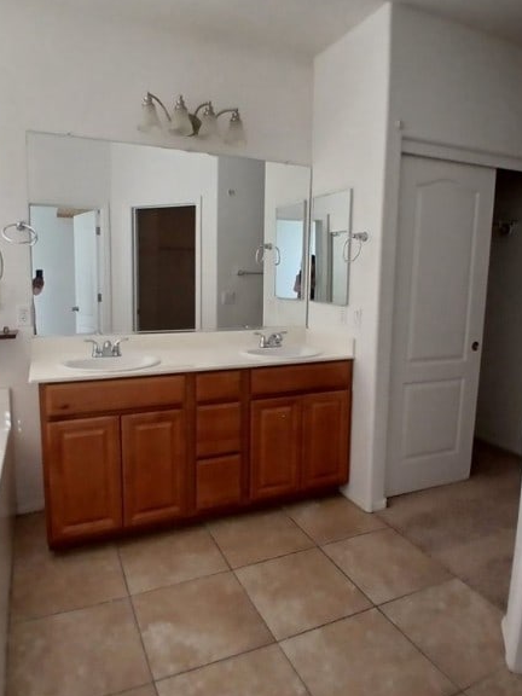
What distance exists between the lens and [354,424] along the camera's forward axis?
9.27ft

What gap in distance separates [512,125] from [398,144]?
2.94ft

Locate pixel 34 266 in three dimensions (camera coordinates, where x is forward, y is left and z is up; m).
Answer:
(2.51, 1.21, 0.44)

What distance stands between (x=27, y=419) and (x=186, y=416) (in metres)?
0.93

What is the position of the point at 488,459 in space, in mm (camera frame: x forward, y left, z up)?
(3505, -1666, -814)

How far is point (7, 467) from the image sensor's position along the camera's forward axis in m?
2.29

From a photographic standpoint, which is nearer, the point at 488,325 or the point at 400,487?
the point at 400,487

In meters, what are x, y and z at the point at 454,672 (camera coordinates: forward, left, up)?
(1.68, -0.67, -1.12)

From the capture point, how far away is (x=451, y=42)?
2525 mm

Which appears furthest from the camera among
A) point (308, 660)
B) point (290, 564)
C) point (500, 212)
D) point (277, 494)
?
point (500, 212)

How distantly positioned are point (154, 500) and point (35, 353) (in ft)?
3.35

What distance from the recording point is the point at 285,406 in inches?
104

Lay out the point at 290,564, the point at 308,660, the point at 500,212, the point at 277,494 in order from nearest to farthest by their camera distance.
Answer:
the point at 308,660
the point at 290,564
the point at 277,494
the point at 500,212

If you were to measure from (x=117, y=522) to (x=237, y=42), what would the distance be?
8.97 feet

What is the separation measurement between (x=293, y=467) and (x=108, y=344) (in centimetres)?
125

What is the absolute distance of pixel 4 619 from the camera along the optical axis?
1722 millimetres

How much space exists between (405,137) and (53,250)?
1.97m

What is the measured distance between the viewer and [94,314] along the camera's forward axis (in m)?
2.67

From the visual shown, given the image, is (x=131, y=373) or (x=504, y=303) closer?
(x=131, y=373)

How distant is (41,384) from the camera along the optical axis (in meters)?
2.14

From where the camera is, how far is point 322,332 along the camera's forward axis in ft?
10.0

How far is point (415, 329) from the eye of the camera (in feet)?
9.03

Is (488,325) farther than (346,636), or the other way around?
(488,325)
